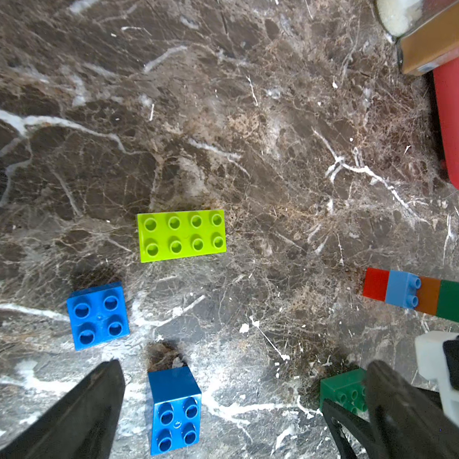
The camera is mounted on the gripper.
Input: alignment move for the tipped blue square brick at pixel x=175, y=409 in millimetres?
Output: Move 42 millimetres left and 86 millimetres down to align with the tipped blue square brick at pixel x=175, y=409.
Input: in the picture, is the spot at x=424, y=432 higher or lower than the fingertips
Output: In the picture, the spot at x=424, y=432 appears lower than the fingertips.
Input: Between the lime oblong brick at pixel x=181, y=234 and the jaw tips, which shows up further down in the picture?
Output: The jaw tips are further down in the picture.
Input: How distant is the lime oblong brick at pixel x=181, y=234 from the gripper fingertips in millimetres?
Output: Looks like 111 millimetres.
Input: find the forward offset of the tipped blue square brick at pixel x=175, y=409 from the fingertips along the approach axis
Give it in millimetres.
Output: 38 millimetres.
